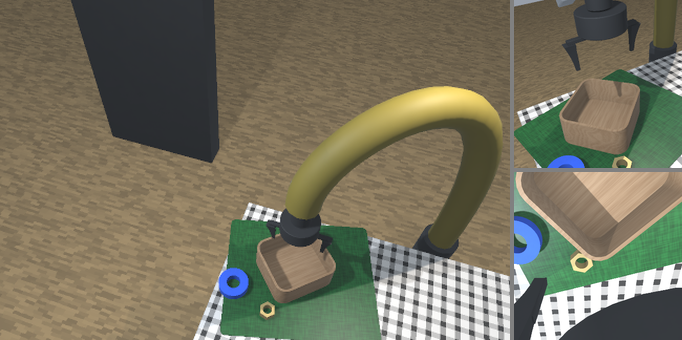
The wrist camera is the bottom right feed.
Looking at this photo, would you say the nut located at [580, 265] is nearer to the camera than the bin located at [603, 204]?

Nope.

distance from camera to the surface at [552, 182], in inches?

I'd estimate 9.5 in.

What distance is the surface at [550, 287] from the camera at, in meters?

Roughly 0.327 m from the viewpoint.

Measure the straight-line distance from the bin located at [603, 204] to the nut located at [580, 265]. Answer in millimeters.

Roughly 103 mm in a straight line.

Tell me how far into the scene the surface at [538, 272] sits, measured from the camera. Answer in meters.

Estimated at 0.311 m.

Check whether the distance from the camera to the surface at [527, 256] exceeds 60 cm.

Nope.

